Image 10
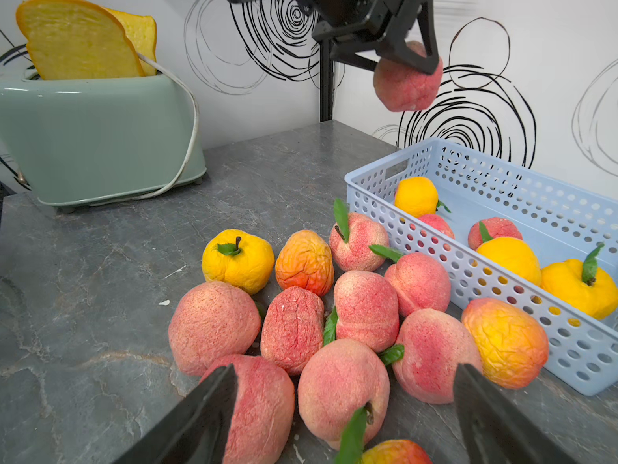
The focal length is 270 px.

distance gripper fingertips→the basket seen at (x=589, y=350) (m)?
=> 0.247 metres
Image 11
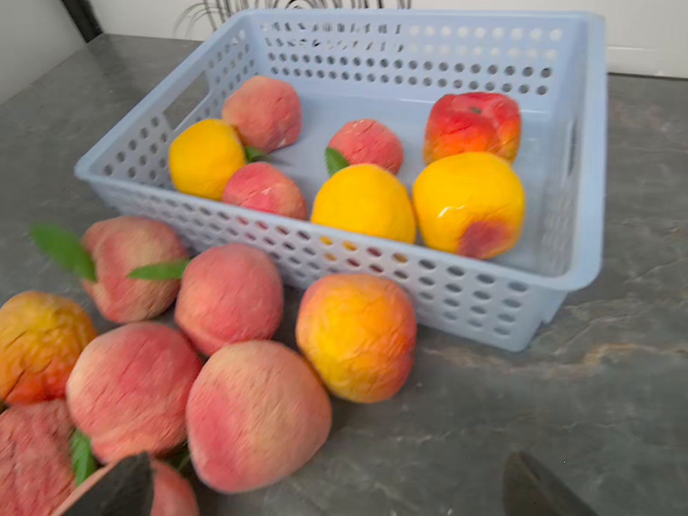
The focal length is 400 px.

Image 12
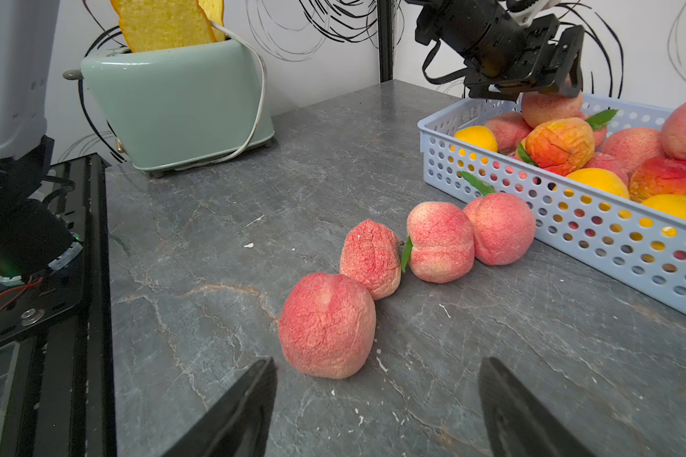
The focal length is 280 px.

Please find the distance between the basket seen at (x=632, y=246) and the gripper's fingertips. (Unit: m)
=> 0.270 metres
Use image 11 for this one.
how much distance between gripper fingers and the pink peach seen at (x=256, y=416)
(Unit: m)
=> 0.095 metres
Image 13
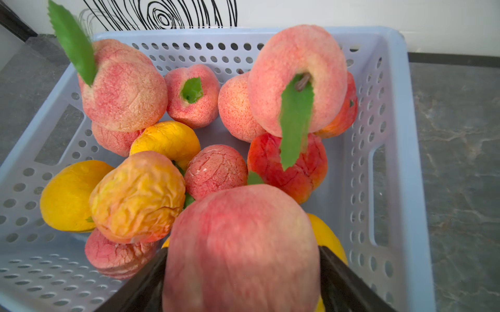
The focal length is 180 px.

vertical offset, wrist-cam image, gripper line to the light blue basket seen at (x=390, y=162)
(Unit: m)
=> 0.032 metres up
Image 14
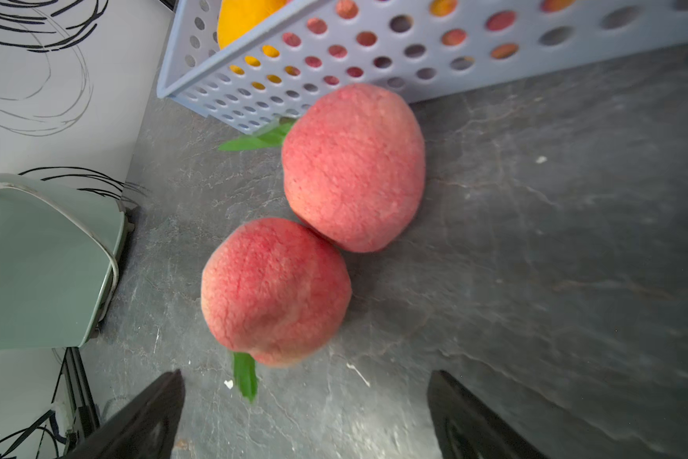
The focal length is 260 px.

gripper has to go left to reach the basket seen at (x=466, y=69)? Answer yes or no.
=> No
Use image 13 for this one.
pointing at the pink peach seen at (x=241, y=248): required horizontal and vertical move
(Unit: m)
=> 0.002 metres to the left and 0.028 metres up
